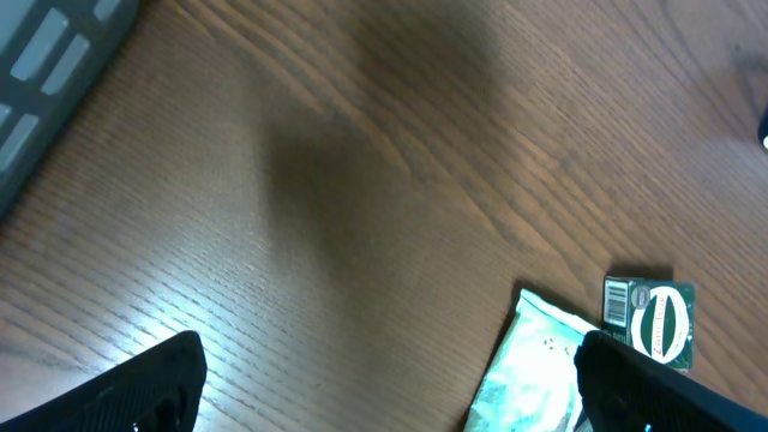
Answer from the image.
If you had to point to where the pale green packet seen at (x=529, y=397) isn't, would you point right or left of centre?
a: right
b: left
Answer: b
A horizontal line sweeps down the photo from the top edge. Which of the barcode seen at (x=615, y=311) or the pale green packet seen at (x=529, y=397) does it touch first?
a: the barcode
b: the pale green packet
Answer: a
